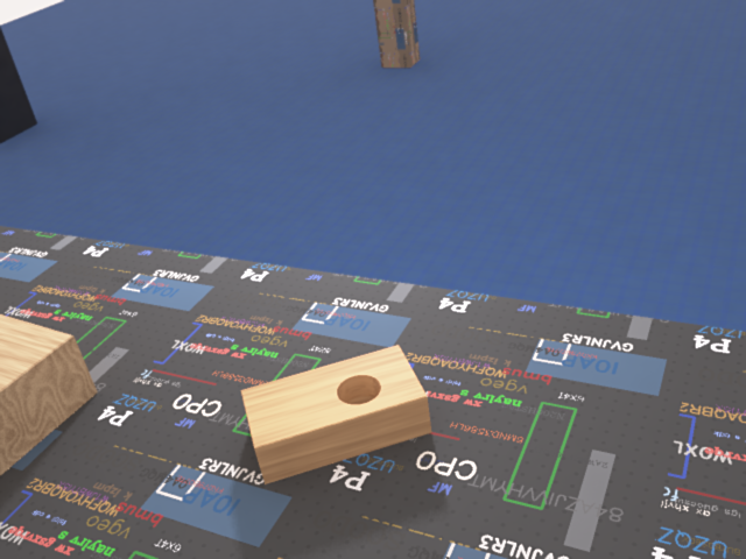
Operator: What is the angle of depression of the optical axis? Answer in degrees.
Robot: 32
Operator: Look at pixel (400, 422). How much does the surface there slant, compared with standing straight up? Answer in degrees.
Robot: 0
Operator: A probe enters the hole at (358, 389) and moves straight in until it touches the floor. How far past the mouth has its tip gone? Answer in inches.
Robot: 0.6
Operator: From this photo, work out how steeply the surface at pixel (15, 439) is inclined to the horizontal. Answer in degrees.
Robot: 90
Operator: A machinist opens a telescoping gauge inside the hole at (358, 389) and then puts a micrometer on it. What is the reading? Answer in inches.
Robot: 1.0
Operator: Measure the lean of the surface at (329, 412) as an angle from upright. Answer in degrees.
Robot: 90
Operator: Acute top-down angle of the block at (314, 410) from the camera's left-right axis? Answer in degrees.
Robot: 16
